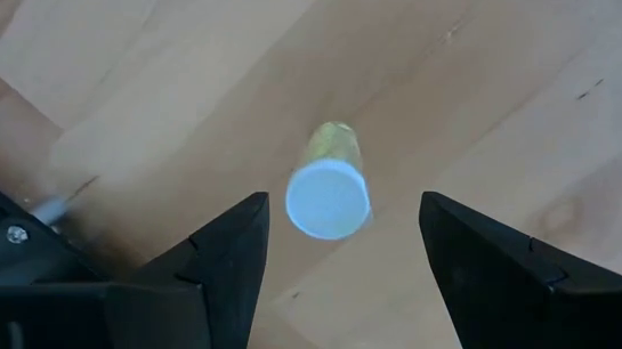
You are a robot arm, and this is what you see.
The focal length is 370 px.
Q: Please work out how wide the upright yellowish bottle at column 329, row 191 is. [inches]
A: 1.0 inches
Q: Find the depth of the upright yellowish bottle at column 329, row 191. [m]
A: 0.119 metres
